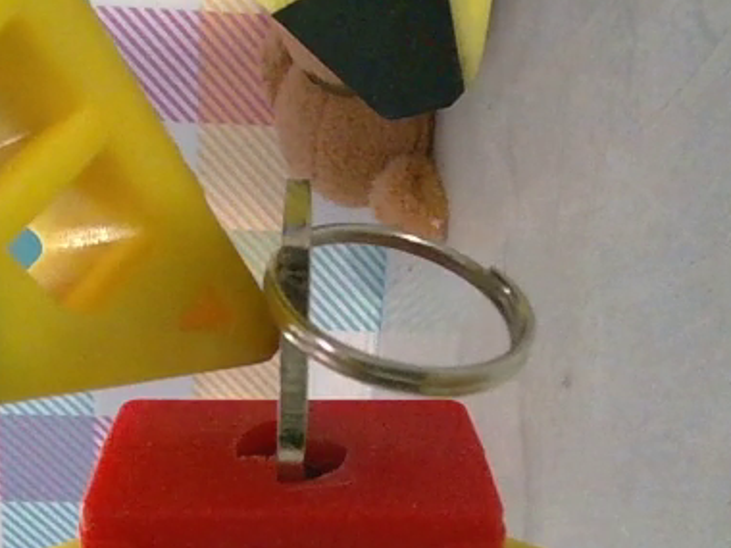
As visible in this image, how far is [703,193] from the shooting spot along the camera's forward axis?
23.1 centimetres

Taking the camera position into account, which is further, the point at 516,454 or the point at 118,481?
the point at 516,454

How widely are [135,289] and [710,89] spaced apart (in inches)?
8.41

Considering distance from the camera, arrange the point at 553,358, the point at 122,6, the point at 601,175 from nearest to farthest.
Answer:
the point at 601,175, the point at 553,358, the point at 122,6

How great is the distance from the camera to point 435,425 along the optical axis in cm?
7.9

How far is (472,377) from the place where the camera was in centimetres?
7.6

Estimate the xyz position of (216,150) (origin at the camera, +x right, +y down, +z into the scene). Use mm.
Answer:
(-124, -102, 621)

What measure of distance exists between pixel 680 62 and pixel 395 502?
21.9 cm

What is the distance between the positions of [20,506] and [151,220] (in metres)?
0.707

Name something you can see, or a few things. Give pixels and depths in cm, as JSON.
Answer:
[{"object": "key", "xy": [295, 333], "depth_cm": 6.8}]

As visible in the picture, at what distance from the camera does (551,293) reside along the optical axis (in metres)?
0.330

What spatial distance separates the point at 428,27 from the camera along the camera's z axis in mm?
88

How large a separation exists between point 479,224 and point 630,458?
18.3cm

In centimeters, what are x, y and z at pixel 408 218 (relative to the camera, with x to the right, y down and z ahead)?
(2.6, -3.4, 47.6)

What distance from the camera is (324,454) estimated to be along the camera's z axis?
0.073m

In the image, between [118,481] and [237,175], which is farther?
[237,175]

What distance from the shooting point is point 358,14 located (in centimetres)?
9.1

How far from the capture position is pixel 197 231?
65mm
